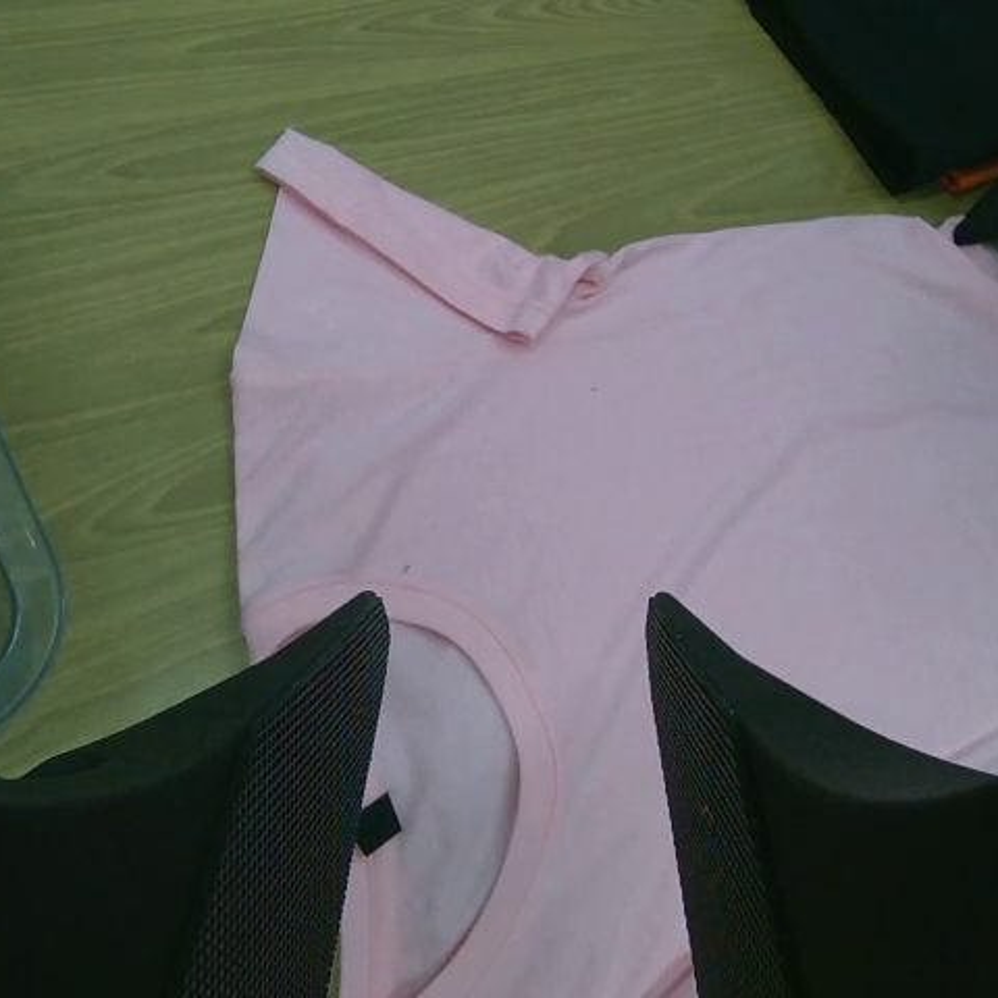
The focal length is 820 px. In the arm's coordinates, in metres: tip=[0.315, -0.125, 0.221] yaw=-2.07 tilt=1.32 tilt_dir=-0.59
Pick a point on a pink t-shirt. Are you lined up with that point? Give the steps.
Pink t-shirt: pixel (824, 431)
Going straight down, the gripper lands at: (379, 747)
Gap right in the picture: about 0.242 m
Gap up in the picture: about 0.185 m
Picture right, in the arm's axes = (cos(yaw), sin(yaw)) = (cos(-2.07), sin(-2.07)) = (-0.479, -0.878)
Picture up, in the arm's axes = (-sin(yaw), cos(yaw)) = (0.878, -0.479)
Move = gap right * picture right + gap up * picture up = 0.242 * (-0.479, -0.878) + 0.185 * (0.878, -0.479) = (0.047, -0.301) m
Goal = tip + move = (0.315, -0.125) + (0.047, -0.301) = (0.362, -0.426) m
Length of the move = sqrt(0.047^2 + (-0.301)^2) = 0.305 m
Lined up (within 0.02 m)? 0.305 >= 0.02, so no
